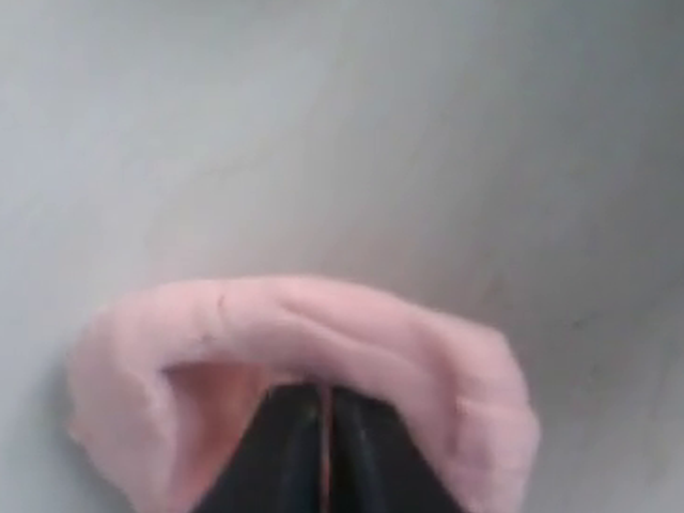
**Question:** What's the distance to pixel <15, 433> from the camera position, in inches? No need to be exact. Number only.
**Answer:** 6

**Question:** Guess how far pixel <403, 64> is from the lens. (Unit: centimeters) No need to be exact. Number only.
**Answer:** 13

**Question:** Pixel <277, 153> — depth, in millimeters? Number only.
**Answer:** 133

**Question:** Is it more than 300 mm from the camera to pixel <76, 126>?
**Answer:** no

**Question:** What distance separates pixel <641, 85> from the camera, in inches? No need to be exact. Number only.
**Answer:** 5

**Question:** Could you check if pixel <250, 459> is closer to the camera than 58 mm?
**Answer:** no

